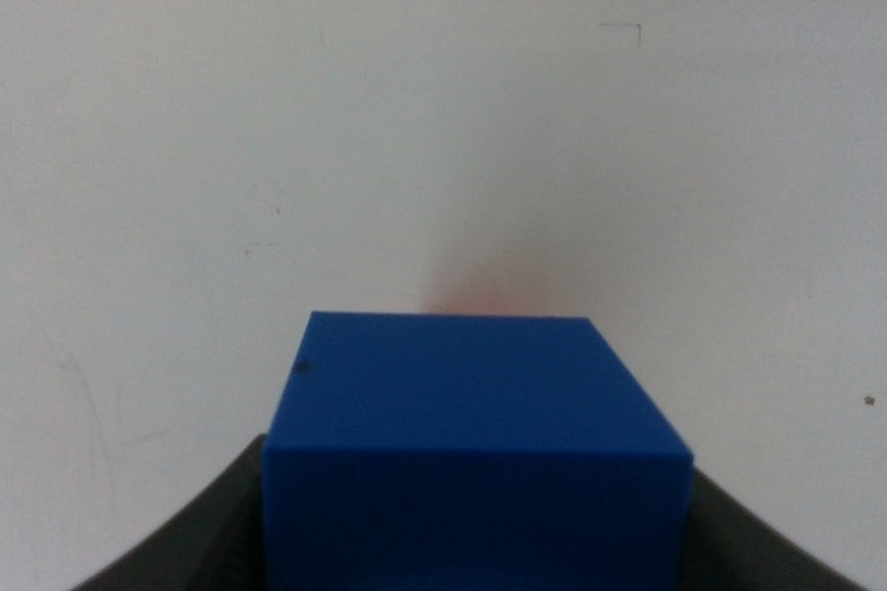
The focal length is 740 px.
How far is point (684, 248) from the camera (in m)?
0.267
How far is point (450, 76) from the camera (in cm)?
26.6
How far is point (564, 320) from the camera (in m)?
0.180
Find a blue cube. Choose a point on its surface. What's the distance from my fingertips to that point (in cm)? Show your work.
Where the fingertips would meet: at (455, 491), depth ~ 11.9 cm
Blue cube: at (473, 435), depth ~ 10.2 cm
Forward = object depth - fingertip depth = 10.2 - 11.9 = -1.7 cm
Right of the fingertips ~ 0.2 cm
Down from the fingertips ~ -1.2 cm
Straight-line distance = sqrt(forward**2 + right**2 + down**2) = sqrt((-1.7)**2 + 0.2**2 + (-1.2)**2) = 2.1 cm
